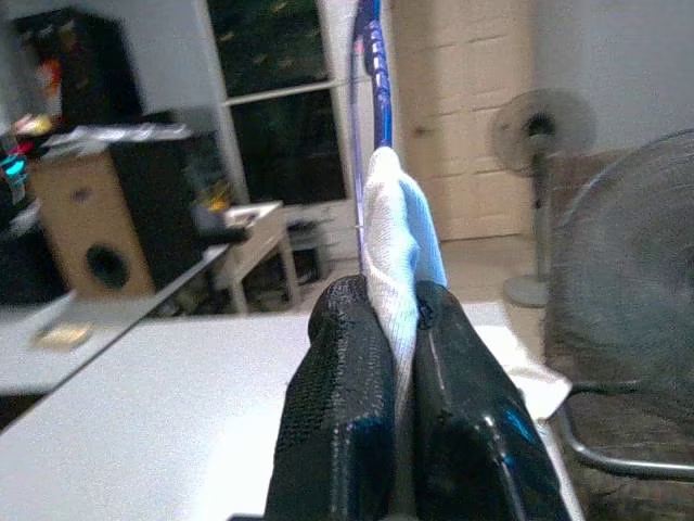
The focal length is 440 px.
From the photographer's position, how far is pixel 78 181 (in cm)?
96.2

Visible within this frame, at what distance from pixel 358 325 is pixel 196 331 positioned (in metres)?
0.83

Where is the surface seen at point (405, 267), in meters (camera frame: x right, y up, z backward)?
(0.009, -0.001, -0.074)

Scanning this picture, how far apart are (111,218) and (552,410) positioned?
941 mm

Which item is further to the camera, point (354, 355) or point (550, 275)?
point (550, 275)

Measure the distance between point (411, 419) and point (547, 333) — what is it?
115.6 centimetres

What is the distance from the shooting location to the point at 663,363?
75.0cm

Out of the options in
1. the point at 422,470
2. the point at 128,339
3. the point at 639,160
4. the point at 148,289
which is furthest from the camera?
the point at 148,289

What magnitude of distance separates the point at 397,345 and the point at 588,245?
0.74 meters

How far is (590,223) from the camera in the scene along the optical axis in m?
0.71

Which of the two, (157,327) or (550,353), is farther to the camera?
(550,353)

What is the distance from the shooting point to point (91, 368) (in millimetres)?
775

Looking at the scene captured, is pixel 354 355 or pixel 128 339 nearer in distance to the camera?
pixel 354 355

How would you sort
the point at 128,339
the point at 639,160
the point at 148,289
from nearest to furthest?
the point at 639,160 < the point at 128,339 < the point at 148,289

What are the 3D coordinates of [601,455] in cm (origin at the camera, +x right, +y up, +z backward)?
(44.1, -34.0, -77.0)

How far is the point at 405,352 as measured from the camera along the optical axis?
6.7 cm

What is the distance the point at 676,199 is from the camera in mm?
663

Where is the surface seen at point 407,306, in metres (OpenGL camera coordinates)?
(0.009, -0.007, -0.071)

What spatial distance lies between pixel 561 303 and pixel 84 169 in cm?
100.5

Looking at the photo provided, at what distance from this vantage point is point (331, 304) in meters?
0.07

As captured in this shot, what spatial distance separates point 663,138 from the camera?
68.1 centimetres

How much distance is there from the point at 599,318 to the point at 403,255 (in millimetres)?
777

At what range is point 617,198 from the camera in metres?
0.69
